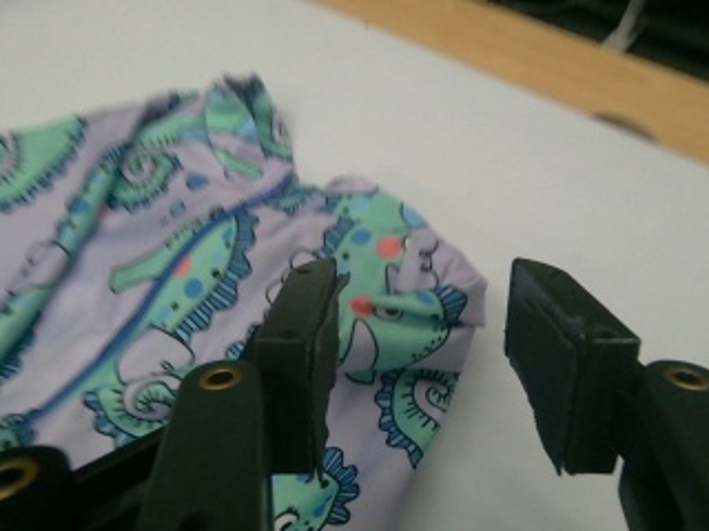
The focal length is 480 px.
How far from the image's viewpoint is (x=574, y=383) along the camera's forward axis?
0.231ft

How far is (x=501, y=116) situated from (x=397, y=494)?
180 millimetres

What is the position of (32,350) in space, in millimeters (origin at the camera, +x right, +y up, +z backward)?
(-108, -29, -167)

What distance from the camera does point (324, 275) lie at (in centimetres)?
9.7

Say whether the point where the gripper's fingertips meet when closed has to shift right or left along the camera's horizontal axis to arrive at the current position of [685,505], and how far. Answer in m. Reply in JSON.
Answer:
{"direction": "right", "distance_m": 0.020}

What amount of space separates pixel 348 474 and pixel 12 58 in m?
0.279

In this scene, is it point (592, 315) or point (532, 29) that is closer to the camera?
point (592, 315)

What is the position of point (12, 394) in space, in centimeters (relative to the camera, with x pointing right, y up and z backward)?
(-10.8, -4.1, -15.8)

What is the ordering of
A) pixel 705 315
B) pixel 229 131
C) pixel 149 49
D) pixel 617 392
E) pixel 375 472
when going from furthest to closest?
pixel 149 49 > pixel 229 131 > pixel 705 315 > pixel 375 472 > pixel 617 392

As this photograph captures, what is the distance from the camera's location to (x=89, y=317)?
171mm

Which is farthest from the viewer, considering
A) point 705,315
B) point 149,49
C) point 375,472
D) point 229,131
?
point 149,49

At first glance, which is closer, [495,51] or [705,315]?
[705,315]

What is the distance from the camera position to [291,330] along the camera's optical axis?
75 millimetres

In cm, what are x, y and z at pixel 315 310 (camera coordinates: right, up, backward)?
(-0.6, -0.8, -8.2)

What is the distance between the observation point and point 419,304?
14.7 centimetres

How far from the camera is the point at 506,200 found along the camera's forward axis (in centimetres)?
20.5

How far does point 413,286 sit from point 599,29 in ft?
5.301

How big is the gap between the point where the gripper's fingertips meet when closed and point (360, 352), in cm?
4.0

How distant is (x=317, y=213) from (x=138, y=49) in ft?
0.571

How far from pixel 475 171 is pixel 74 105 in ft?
0.651

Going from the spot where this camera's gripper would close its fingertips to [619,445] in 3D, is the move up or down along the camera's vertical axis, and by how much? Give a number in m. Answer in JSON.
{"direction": "down", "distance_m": 0.021}

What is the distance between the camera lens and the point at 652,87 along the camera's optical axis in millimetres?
275

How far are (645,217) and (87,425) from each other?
221 mm

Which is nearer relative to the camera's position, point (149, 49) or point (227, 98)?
point (227, 98)

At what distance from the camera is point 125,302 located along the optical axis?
17.2cm

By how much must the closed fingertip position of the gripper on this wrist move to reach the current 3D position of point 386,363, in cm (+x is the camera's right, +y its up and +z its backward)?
(-0.6, -2.3, -3.3)

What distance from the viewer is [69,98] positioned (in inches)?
9.76
